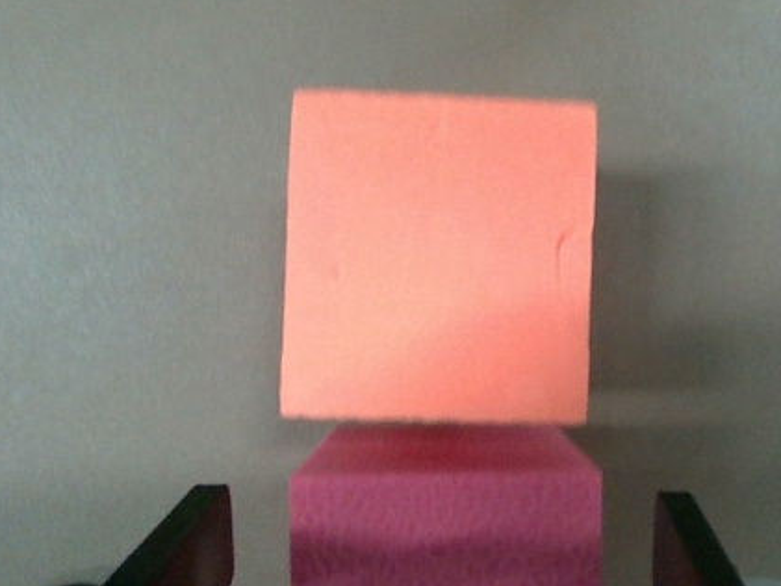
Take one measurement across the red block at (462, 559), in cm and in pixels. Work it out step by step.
Physical size ≈ 5.4 cm
Edge pixels: (290, 559), (601, 559)
Apparent size = 601 - 290 = 311 px
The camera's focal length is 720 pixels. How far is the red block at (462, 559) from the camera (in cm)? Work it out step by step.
Depth = focal length × physical size / apparent size = 720 × 5.4 / 311 = 12.5 cm
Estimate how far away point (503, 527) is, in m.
0.124
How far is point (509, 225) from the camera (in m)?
0.135
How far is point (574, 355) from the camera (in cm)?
13.4
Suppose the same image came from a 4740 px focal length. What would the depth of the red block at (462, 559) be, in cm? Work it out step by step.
Depth = focal length × physical size / apparent size = 4740 × 5.4 / 311 = 82.3 cm
